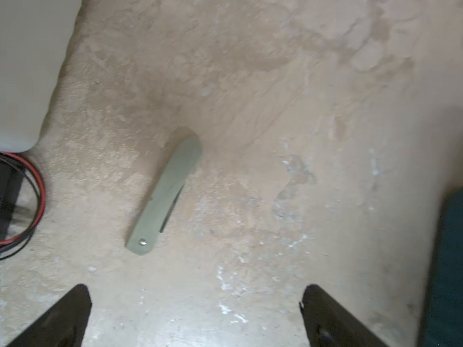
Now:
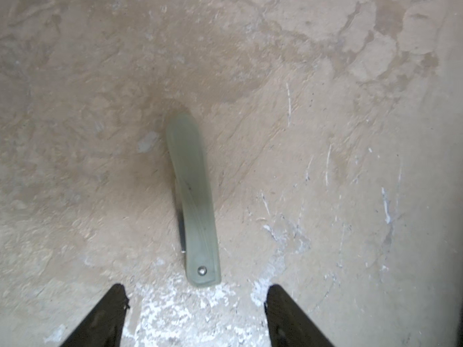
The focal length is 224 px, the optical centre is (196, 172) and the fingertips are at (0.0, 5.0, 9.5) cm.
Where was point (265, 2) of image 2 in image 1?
[294, 8]
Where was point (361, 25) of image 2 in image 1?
[359, 32]
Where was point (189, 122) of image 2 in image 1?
[237, 80]
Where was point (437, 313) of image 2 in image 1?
[411, 253]
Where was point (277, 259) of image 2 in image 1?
[292, 187]
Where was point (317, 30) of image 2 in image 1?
[328, 31]
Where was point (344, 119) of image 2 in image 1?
[345, 94]
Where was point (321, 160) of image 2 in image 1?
[327, 120]
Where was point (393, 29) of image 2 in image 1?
[382, 37]
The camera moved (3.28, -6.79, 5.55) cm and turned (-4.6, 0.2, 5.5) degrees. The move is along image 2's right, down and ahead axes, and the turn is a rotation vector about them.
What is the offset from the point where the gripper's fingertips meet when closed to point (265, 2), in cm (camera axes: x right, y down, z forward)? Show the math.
Same point in image 1: (294, 8)
Lens distortion: small, but non-square pixels can throw off triangulation
Depth ≈ 14.9 cm
Right of the camera ≈ 4.6 cm
Down from the camera ≈ -10.6 cm
From the fingertips = (right, down, depth) - fingertips = (4.6, -10.6, 14.9) - (0.0, 5.0, 9.5) = (4.6, -15.6, 5.4) cm
Would closing now pinch that exact spot? no
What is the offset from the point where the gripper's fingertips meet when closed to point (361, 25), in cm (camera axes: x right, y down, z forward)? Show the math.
Same point in image 1: (359, 32)
Lens distortion: small, but non-square pixels can throw off triangulation
Depth ≈ 16.1 cm
Right of the camera ≈ 11.9 cm
Down from the camera ≈ -9.9 cm
From the fingertips = (right, down, depth) - fingertips = (11.9, -9.9, 16.1) - (0.0, 5.0, 9.5) = (11.9, -14.9, 6.6) cm
Would closing now pinch that exact spot? no
